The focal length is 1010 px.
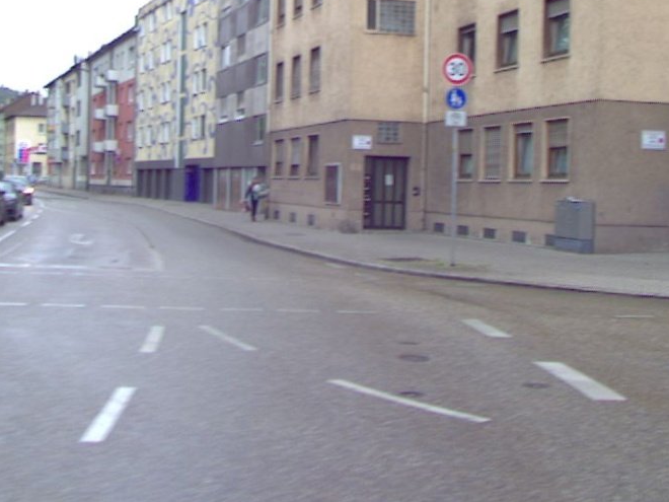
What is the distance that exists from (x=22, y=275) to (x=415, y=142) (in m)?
19.6

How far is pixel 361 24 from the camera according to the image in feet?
102

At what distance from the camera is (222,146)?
51.5 m

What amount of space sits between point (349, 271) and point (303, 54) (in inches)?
782

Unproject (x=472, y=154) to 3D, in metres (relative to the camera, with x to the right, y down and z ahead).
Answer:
(3.99, -2.73, 29.93)

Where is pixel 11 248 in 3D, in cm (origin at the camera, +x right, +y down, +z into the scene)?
(-625, -2, 1896)

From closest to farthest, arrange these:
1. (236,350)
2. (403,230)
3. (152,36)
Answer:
(236,350) → (403,230) → (152,36)

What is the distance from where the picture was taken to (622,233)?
77.2ft

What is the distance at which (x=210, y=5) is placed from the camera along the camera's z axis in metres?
59.7

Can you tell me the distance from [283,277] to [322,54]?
1936 centimetres

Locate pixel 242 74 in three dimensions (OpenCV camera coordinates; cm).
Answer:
(-446, -822, 4810)

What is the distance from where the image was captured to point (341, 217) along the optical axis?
3219 cm

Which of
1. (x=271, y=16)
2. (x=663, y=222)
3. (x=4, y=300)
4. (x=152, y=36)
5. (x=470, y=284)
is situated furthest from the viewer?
(x=152, y=36)

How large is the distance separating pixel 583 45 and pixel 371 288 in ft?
39.1

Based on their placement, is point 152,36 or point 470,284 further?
point 152,36

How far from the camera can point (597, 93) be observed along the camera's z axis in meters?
23.3

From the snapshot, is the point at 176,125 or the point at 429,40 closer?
the point at 429,40

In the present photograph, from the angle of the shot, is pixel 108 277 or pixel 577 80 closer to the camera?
pixel 108 277

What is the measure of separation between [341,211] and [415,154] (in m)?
2.88

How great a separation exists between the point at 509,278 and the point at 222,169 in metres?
36.2

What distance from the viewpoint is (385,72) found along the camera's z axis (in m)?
31.5

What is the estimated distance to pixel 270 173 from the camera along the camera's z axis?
40366mm

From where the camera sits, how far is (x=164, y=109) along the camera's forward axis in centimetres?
6962
